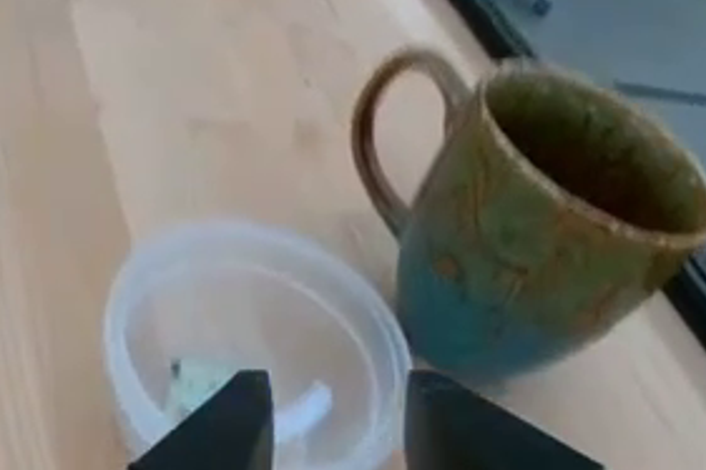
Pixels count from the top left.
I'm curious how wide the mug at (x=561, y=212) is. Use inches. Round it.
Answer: About 5 in.
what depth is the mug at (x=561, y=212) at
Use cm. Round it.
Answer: About 26 cm.
